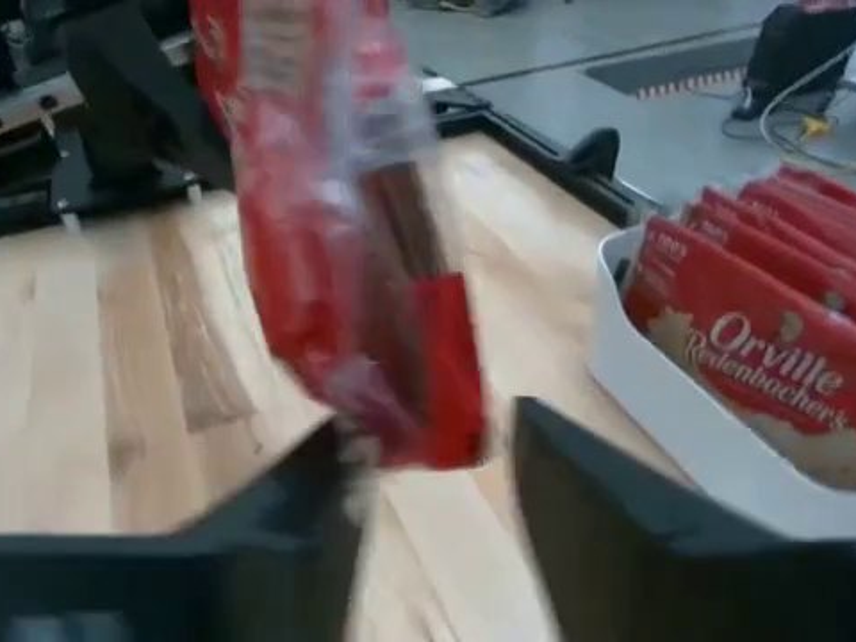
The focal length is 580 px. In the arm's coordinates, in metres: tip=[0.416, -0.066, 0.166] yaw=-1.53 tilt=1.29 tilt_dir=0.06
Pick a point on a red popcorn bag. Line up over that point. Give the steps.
Red popcorn bag: at (837, 398)
Going straight down, the gripper lands at: (444, 421)
Offset right in the picture ≈ 0.163 m
Offset up in the picture ≈ 0.088 m
Picture right, in the arm's axes = (cos(yaw), sin(yaw)) = (cos(-1.53), sin(-1.53)) = (0.041, -0.999)
Picture up, in the arm's axes = (-sin(yaw), cos(yaw)) = (0.999, 0.041)
Move = offset right × picture right + offset up × picture up = 0.163 × (0.041, -0.999) + 0.088 × (0.999, 0.041) = (0.095, -0.159) m
Target = tip + move = (0.416, -0.066) + (0.095, -0.159) = (0.511, -0.225) m
Length of the move = √(0.095² + (-0.159)²) = 0.185 m
Lined up before moving (within 0.02 m)? 0.185 ≥ 0.02, so no
